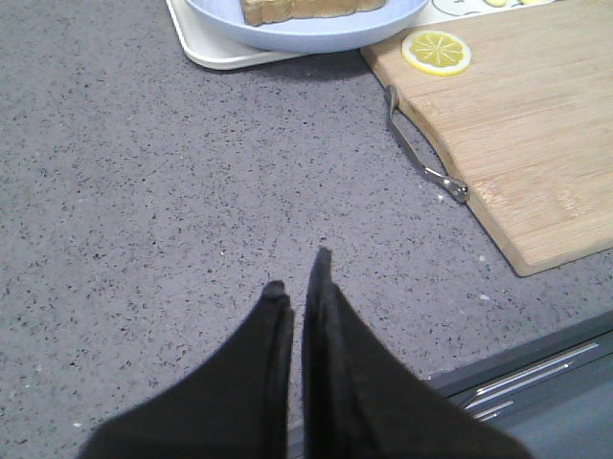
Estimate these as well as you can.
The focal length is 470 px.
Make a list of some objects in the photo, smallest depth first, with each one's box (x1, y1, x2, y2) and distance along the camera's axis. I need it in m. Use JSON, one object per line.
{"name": "wooden cutting board", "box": [362, 0, 613, 275], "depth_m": 0.346}
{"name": "light blue plate", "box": [186, 0, 429, 54], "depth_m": 0.357}
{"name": "yellow lemon slice", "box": [401, 30, 471, 76], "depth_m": 0.390}
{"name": "white tray", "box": [166, 0, 524, 70], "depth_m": 0.408}

